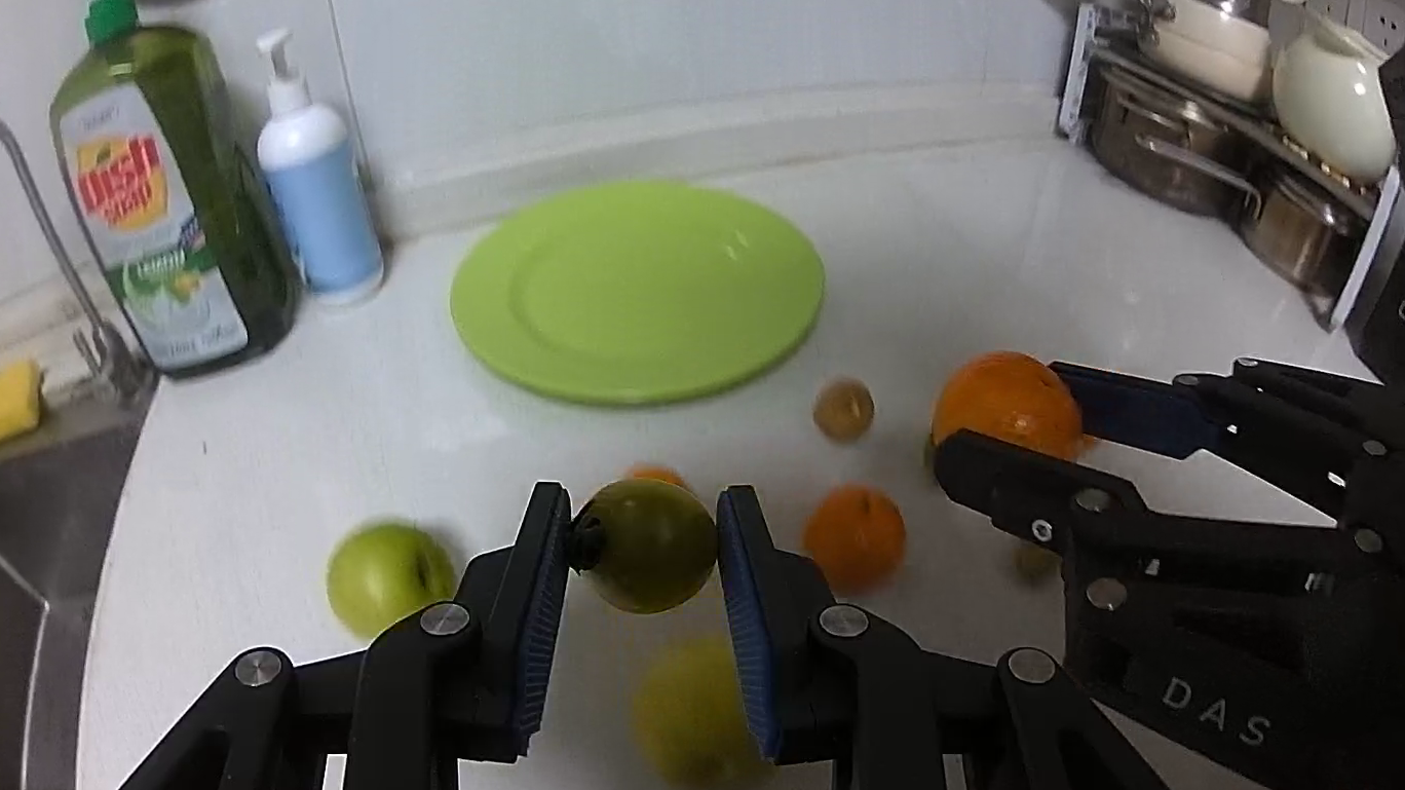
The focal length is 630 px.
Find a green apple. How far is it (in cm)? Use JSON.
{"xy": [389, 575], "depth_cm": 19.4}
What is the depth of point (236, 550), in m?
0.25
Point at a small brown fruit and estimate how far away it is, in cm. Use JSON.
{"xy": [843, 408], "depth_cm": 27.4}
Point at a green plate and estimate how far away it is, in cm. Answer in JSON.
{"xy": [641, 293], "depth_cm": 38.0}
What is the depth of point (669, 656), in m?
0.18
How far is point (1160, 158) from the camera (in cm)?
45.3
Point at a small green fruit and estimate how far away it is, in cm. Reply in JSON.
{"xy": [651, 544], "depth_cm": 11.2}
